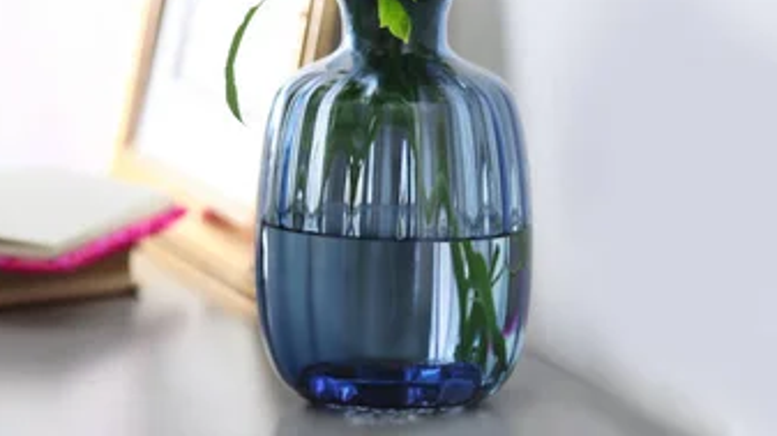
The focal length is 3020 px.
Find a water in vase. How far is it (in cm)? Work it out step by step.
Position in the image: (393, 317)
Opposite edges: (259, 312), (524, 321)
Apparent size = sqrt((524 - 259)^2 + (321 - 312)^2) = 265 px
True size ≈ 12.4 cm
Distance = focal length * true size / apparent size = 3020 * 12.4 / 265 = 141.3 cm
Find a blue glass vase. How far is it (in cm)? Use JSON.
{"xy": [393, 222], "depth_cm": 140.1}
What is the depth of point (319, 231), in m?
1.419
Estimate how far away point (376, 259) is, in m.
1.402
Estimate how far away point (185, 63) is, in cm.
187.3
